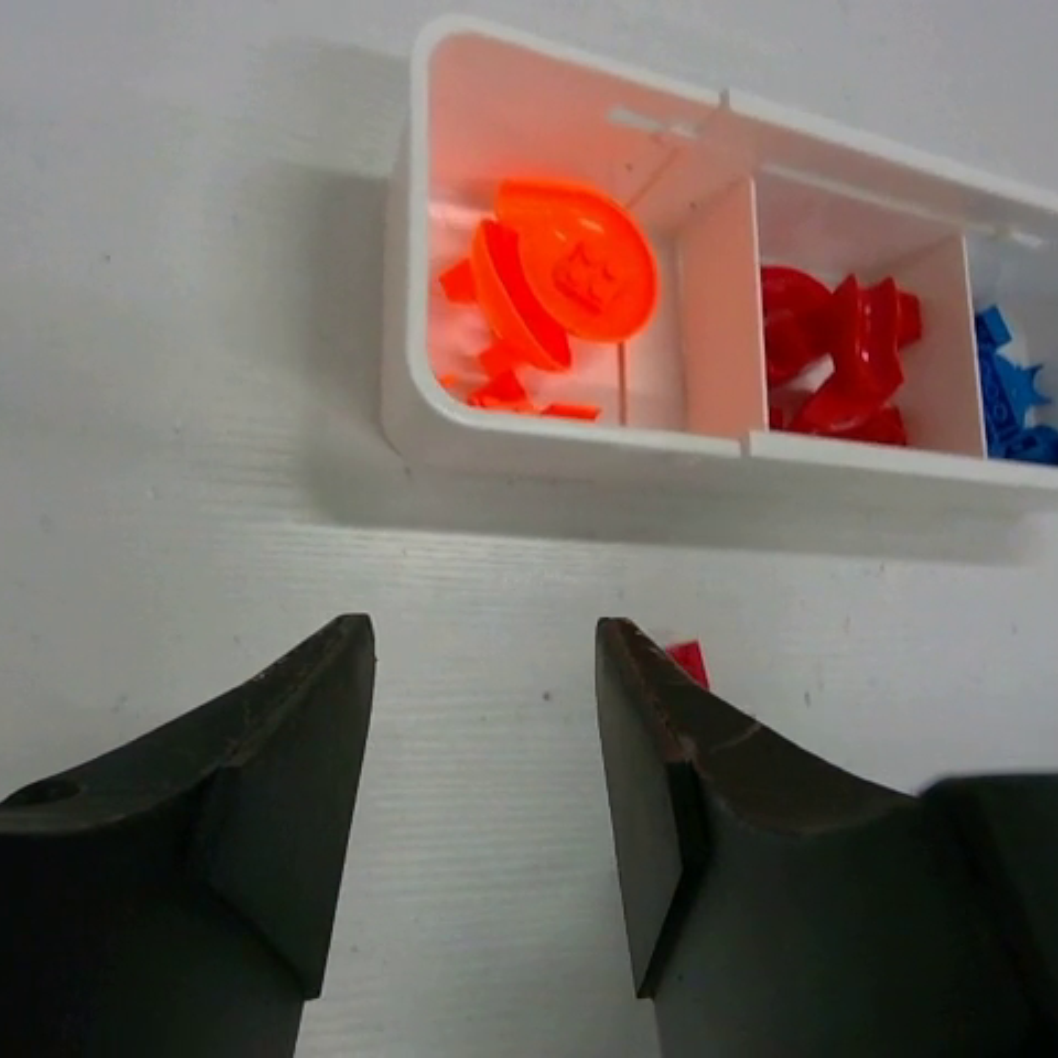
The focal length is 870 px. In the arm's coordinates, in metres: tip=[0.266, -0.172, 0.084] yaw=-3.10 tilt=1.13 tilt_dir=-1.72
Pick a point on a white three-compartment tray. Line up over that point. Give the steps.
White three-compartment tray: pixel (737, 181)
Where the gripper would land: (383, 663)
Error right in the image ≈ 0.090 m
Error up in the image ≈ 0.139 m
Image right, in the arm's axes = (cos(yaw), sin(yaw)) = (cos(-3.10), sin(-3.10)) = (-0.999, -0.042)
Image up, in the arm's axes = (-sin(yaw), cos(yaw)) = (0.042, -0.999)
Move = error right × image right + error up × image up = 0.090 × (-0.999, -0.042) + 0.139 × (0.042, -0.999) = (-0.084, -0.143) m
New position = tip + move = (0.266, -0.172) + (-0.084, -0.143) = (0.182, -0.315) m
Distance to move = √((-0.084)² + (-0.143)²) = 0.166 m
Lined up already (within 0.02 m)? 0.166 ≥ 0.02, so no
